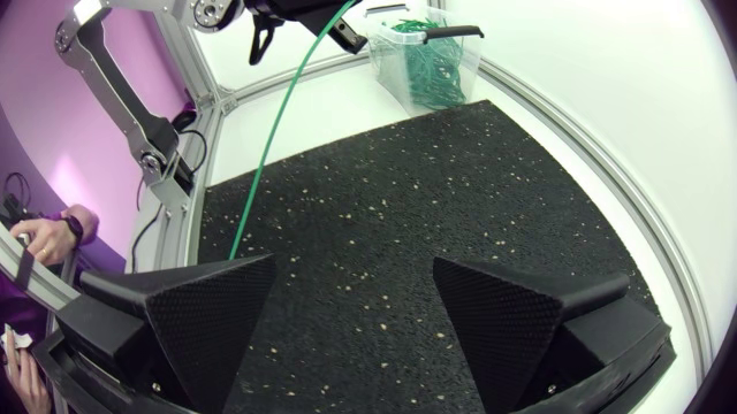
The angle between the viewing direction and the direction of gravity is 38 degrees.
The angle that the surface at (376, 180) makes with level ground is 1 degree.
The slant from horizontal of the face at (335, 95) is 0 degrees.
